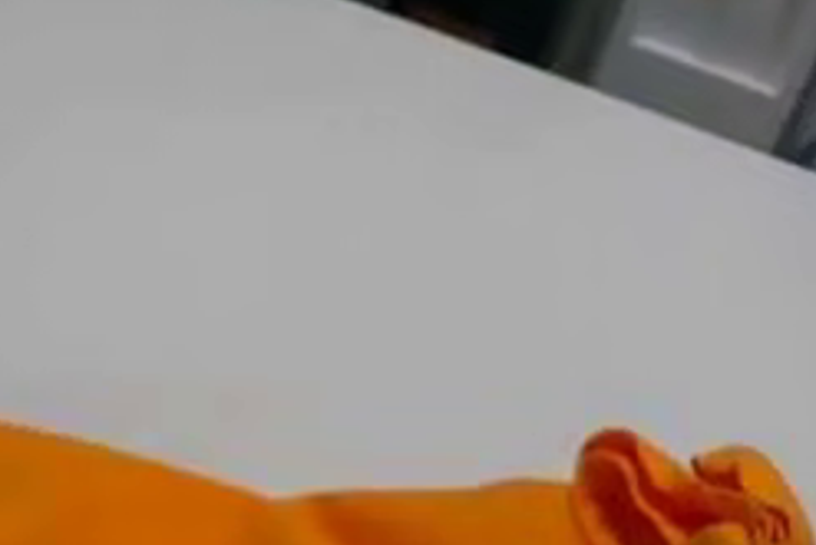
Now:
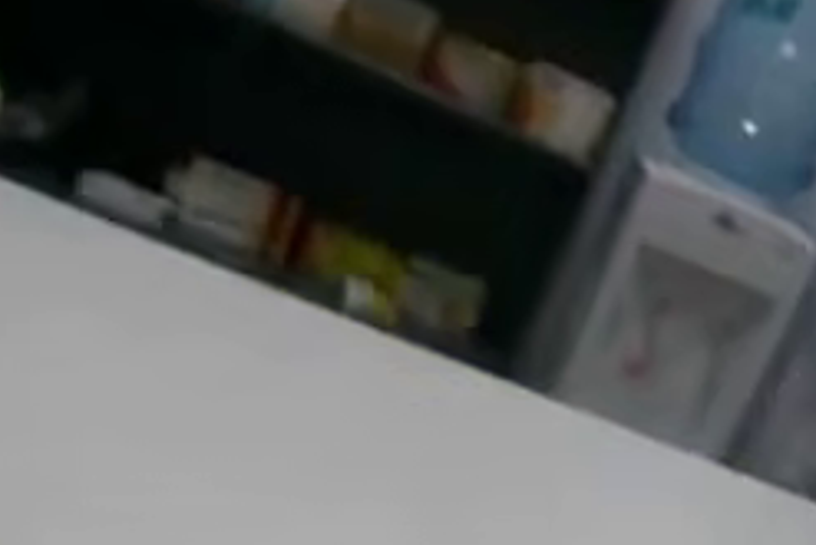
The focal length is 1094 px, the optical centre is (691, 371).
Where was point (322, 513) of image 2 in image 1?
[248, 276]
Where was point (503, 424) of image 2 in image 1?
[496, 118]
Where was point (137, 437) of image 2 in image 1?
[25, 191]
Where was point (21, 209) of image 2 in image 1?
out of view
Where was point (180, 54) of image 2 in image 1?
out of view
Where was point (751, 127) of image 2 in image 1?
out of view
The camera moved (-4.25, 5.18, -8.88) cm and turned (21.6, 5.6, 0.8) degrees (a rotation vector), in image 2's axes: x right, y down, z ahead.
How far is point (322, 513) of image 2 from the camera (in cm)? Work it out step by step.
In image 1: (248, 276)
Lens distortion: small
With the camera's turn undone = (248, 276) rotated by (-21.6, -5.6, -0.8) degrees = (97, 712)
Shift in x = 97 - 322 = -225 px
Pixels from centre = 97 - 691 = -594 px
Depth = (focal length * move right - pixels from centre * move ahead) / shift = (1094 * (-4.25) - (-594) * (-8.88)) / (-225) = (-4649.5 - 5274.72) / (-225) = -9924.22 / (-225) = 44.1 cm
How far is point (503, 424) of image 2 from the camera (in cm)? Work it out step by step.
In image 1: (496, 118)
Lens distortion: small
With the camera's turn undone = (496, 118) rotated by (-21.6, -5.6, -0.8) degrees = (385, 539)
Shift in x = 385 - 503 = -118 px
Pixels from centre = 385 - 691 = -306 px
Depth = (focal length * move right - pixels from centre * move ahead) / shift = (1094 * (-4.25) - (-306) * (-8.88)) / (-118) = (-4649.5 - 2717.28) / (-118) = -7366.78 / (-118) = 62.4 cm
